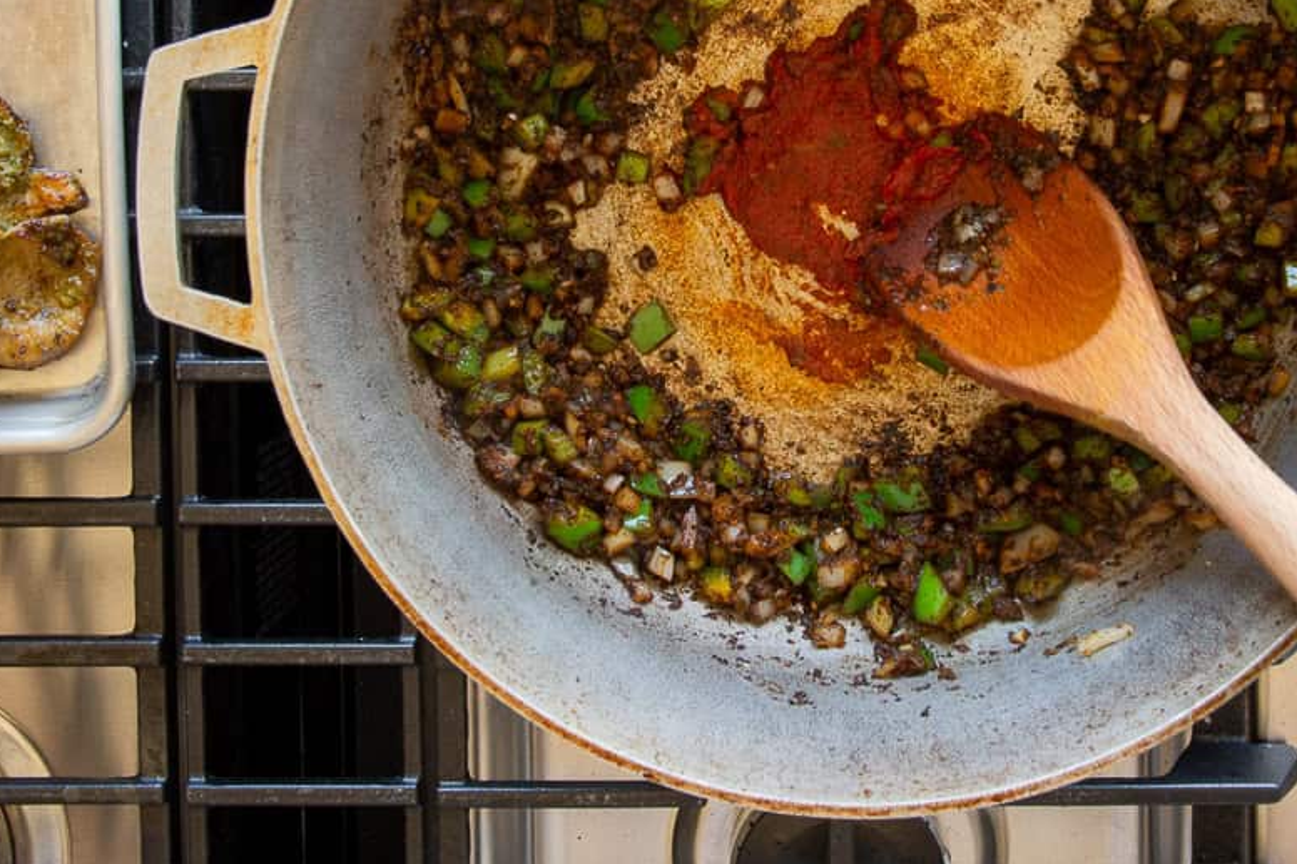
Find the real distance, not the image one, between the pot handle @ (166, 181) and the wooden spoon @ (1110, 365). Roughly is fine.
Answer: Approximately 29 cm.
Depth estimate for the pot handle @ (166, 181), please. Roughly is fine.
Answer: Approximately 51 cm.
